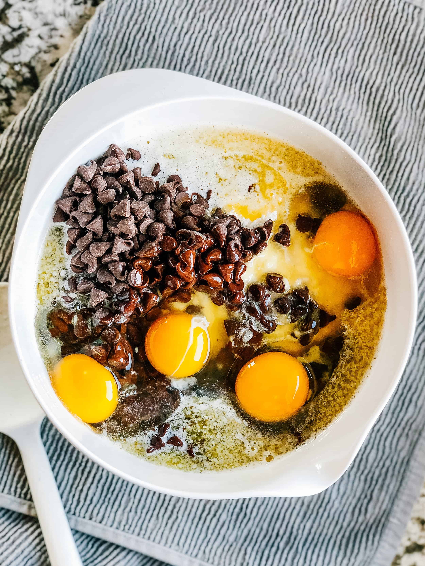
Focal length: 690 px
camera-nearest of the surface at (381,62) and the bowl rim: the bowl rim
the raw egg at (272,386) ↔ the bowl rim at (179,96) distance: 16.9 cm
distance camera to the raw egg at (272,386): 39.5 cm
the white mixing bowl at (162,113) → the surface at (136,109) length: 1.9 cm
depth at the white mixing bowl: 37.5 cm
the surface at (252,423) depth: 40.9 cm
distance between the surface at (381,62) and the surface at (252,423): 23.5 cm
